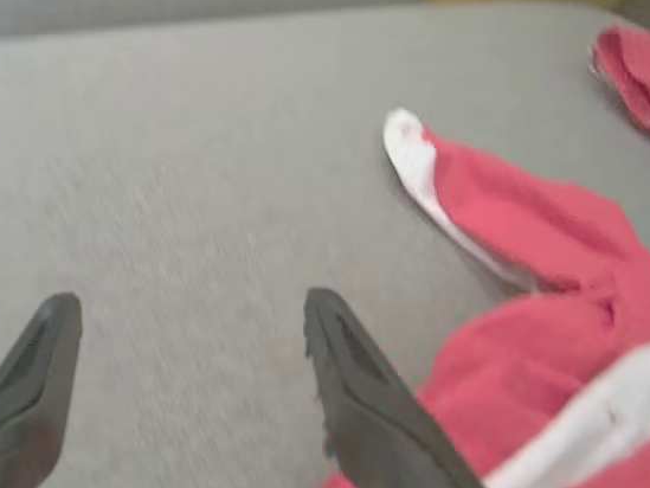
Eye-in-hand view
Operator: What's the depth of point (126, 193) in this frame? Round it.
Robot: 28 cm
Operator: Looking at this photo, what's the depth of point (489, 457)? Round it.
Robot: 20 cm
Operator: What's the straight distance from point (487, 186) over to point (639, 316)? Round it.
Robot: 10 cm
